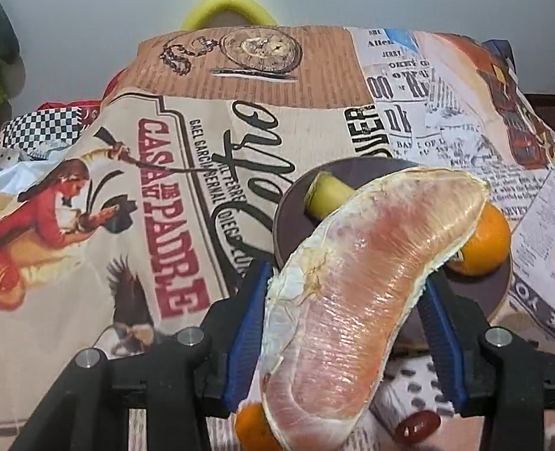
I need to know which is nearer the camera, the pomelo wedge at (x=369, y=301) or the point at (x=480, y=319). The point at (x=480, y=319).
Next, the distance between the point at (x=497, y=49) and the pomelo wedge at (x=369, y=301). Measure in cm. 147.2 centimeters.
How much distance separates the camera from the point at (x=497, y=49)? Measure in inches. 43.4 inches.
